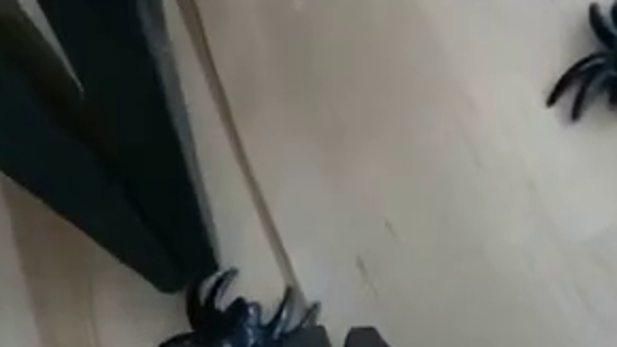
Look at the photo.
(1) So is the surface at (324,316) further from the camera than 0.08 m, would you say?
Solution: yes
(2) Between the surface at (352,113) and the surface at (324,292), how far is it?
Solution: 0.034 m
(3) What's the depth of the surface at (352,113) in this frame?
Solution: 0.129 m
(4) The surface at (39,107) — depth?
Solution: 0.097 m
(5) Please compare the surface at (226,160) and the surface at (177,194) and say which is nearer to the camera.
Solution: the surface at (177,194)
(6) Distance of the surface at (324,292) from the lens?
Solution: 0.115 m
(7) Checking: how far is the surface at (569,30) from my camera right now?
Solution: 0.132 m
